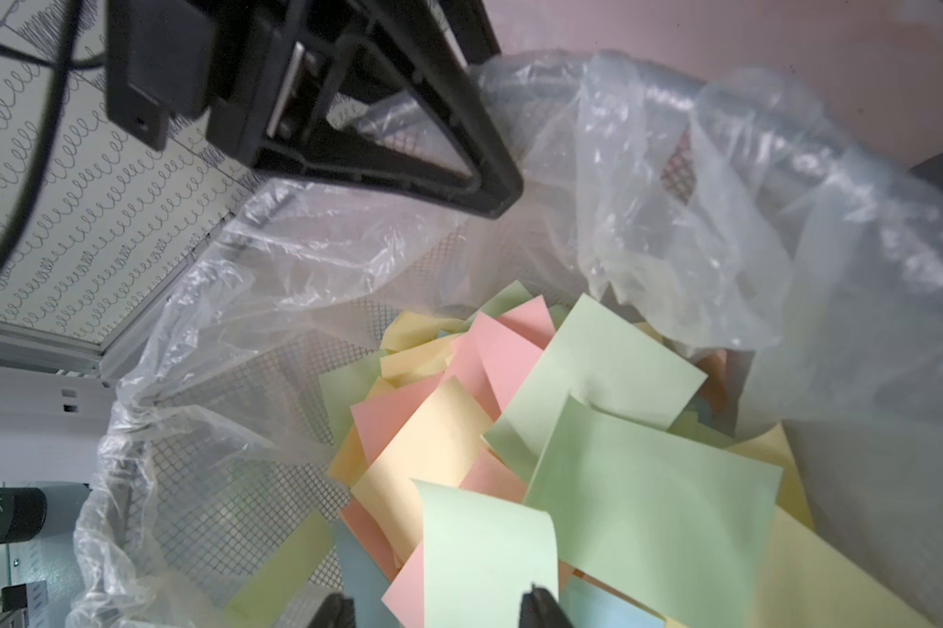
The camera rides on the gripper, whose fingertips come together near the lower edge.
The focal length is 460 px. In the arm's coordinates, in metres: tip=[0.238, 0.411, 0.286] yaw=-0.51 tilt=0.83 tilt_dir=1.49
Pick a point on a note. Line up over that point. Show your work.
Note: at (491, 555)
Spot straight below the gripper: (510, 571)
Error right in the picture ≈ -0.006 m
Error up in the picture ≈ 0.005 m
Picture right, in the arm's axes = (cos(yaw), sin(yaw)) = (cos(-0.51), sin(-0.51)) = (0.873, -0.488)
Picture up, in the arm's axes = (-sin(yaw), cos(yaw)) = (0.488, 0.873)
Move = error right * picture right + error up * picture up = -0.006 * (0.873, -0.488) + 0.005 * (0.488, 0.873) = (-0.003, 0.007) m
New position = tip + move = (0.238, 0.411) + (-0.003, 0.007) = (0.235, 0.418) m
Length of the move = sqrt((-0.003)^2 + 0.007^2) = 0.008 m
Lined up to begin with (within 0.02 m)? 0.008 < 0.02, so yes
